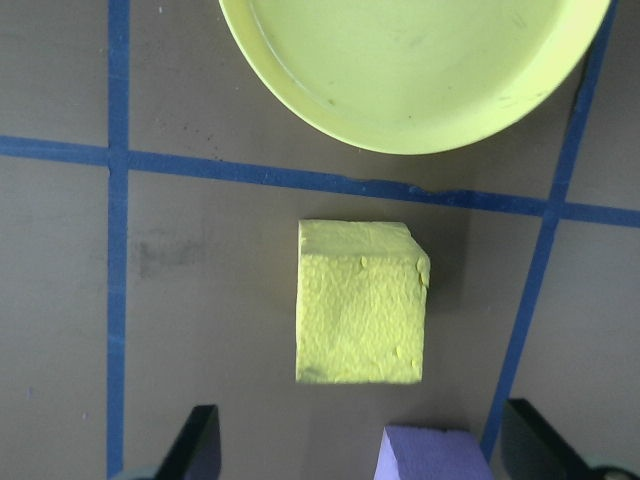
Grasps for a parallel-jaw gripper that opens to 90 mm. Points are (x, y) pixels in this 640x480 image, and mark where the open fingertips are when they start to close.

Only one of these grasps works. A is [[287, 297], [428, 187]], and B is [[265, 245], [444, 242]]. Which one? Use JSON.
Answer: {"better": "B", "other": "finger_hits_object"}

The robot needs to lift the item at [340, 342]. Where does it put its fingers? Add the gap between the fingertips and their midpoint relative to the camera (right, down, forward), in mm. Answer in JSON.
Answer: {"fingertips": [[273, 292], [431, 296]], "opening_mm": 79, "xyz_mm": [15, 27, 229]}

